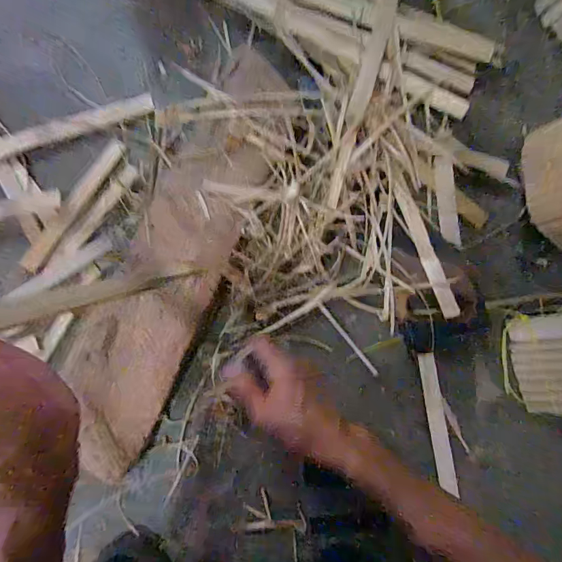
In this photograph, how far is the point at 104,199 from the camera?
516mm

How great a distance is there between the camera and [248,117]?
1.597 feet

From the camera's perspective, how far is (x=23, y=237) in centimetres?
51.2

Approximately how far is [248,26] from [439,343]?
1.758 feet

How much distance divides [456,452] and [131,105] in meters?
0.641

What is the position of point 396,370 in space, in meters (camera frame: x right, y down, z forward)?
(0.151, 0.116, 0.504)

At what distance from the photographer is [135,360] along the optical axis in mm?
470

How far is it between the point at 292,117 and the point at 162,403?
39.4cm

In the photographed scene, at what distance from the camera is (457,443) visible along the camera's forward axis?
501 mm

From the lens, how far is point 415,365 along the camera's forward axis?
1.652 ft

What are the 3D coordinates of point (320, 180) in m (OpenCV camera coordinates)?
(0.050, -0.128, 0.479)

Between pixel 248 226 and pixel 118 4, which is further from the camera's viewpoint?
pixel 118 4

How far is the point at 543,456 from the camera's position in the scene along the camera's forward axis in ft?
1.637

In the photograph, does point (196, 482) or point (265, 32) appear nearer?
point (196, 482)

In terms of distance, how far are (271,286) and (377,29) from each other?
1.205 feet

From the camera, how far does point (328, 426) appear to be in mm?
499

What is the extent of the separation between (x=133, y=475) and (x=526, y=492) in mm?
490

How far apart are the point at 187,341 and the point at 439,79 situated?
19.17 inches

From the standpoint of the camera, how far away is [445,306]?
48.6 centimetres

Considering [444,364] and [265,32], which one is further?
[265,32]

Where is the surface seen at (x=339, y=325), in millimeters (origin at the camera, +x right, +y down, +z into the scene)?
(79, 59, 514)
